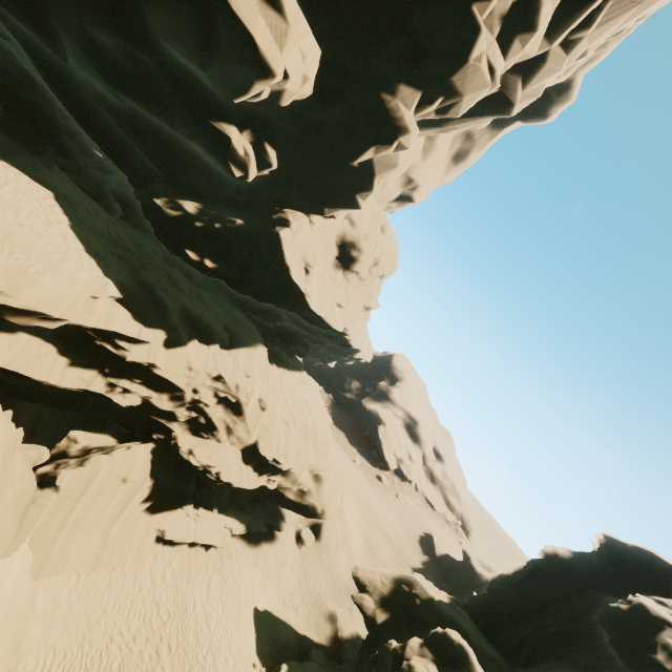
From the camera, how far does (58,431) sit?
53.6 feet

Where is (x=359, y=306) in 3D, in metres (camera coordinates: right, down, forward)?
(1.68, -2.13, 23.88)

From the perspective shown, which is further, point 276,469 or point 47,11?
point 276,469

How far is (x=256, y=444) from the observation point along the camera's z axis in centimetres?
1847

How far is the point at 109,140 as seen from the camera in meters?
16.5

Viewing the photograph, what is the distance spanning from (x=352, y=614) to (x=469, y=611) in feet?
27.6

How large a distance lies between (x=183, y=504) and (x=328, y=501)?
994 cm

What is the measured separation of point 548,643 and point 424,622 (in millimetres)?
6099

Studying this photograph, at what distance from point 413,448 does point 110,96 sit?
6662 centimetres

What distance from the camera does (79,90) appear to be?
1511cm

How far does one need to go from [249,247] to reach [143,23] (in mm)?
8086

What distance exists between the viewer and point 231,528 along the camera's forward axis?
66.3 feet

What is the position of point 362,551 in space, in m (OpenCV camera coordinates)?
(2.86, 23.08, 35.94)

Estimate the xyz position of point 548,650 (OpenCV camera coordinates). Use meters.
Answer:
(10.62, 15.71, 16.78)

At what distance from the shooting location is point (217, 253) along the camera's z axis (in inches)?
605

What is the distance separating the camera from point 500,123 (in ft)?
96.7

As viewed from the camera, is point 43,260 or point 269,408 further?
point 269,408

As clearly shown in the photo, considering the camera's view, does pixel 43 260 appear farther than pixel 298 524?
No

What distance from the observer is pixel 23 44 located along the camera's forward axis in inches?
524

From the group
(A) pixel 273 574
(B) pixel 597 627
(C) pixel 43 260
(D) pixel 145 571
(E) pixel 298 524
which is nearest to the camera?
(C) pixel 43 260

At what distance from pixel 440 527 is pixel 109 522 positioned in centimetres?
6164

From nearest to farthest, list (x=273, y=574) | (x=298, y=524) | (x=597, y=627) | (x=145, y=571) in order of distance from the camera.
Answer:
1. (x=145, y=571)
2. (x=597, y=627)
3. (x=273, y=574)
4. (x=298, y=524)

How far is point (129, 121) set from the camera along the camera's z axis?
1488cm
